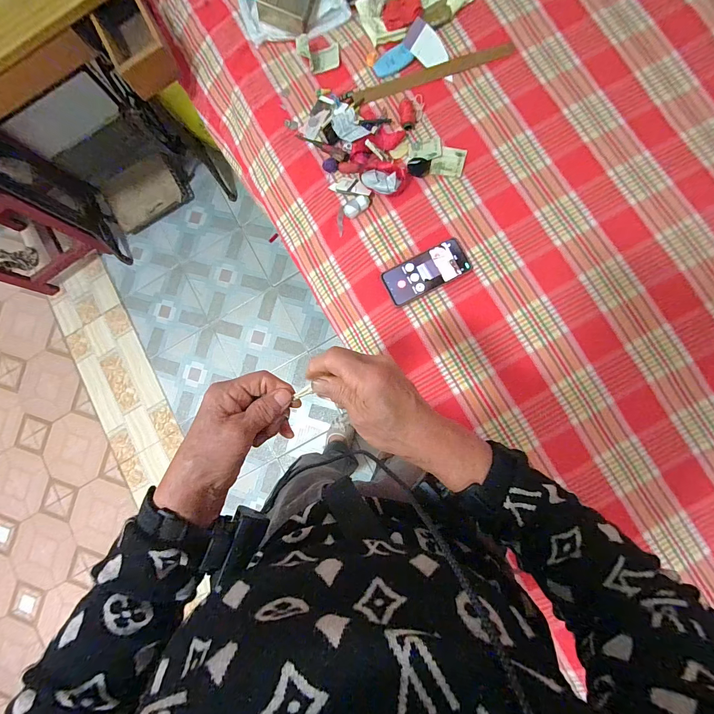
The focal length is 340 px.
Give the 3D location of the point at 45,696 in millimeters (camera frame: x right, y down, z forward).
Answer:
(-220, 240, 244)

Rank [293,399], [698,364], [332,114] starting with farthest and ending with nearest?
[332,114] > [698,364] > [293,399]

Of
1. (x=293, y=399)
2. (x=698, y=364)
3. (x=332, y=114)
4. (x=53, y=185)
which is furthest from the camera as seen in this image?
(x=53, y=185)

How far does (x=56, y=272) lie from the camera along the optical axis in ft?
4.979

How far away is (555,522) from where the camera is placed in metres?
0.279

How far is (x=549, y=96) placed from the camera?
676 millimetres

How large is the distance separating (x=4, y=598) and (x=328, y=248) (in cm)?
204.9

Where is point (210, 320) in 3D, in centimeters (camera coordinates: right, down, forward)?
(-61.6, -15.3, 144.7)

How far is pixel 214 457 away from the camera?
0.291 metres

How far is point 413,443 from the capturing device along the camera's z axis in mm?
295

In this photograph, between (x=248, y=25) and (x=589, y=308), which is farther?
(x=248, y=25)

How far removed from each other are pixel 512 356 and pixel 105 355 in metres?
1.624

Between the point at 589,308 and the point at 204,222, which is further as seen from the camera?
the point at 204,222

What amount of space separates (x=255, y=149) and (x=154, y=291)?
1001 millimetres

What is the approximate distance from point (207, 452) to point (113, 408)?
148.9 centimetres

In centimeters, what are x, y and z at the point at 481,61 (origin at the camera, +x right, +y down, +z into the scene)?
(25.8, -61.1, 71.4)

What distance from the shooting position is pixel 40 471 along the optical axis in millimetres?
1473

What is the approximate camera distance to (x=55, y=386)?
4.935 feet

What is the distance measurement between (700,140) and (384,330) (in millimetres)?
703

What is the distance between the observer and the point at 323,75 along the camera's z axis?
742 mm

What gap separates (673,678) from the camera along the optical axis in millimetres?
200

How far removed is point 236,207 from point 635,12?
136.2 centimetres
